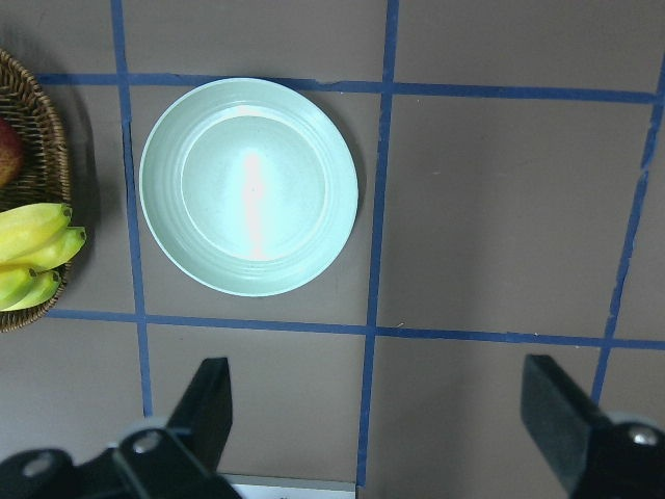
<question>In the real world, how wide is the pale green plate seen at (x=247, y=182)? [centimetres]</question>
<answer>About 19.6 centimeters, judging by the image.</answer>
